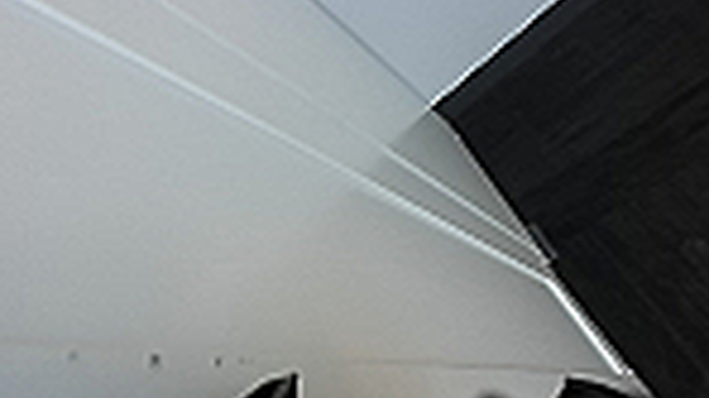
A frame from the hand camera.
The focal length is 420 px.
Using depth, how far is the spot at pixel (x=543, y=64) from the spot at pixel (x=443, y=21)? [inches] roughly 13.0 inches
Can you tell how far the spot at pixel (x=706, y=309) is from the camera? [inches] roughly 31.8 inches
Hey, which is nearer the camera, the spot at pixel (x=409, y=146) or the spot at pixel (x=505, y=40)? the spot at pixel (x=409, y=146)
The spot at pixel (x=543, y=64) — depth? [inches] roughly 47.9 inches
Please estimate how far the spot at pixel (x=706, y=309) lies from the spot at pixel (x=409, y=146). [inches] roughly 26.1 inches
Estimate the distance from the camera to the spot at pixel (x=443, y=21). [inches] roughly 45.5 inches
